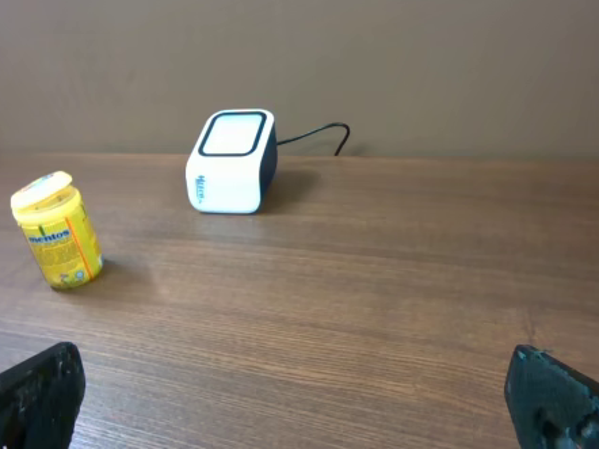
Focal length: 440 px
Question: From the camera's view, is it false that the white scanner is to the left of the gripper?
Answer: no

Question: From the camera's view, which side of the white scanner, right or left, is farther from the gripper?
Answer: left

Question: If only the right half of the picture were kept, would the yellow container at pixel (50, 216) be cropped out?
Answer: yes

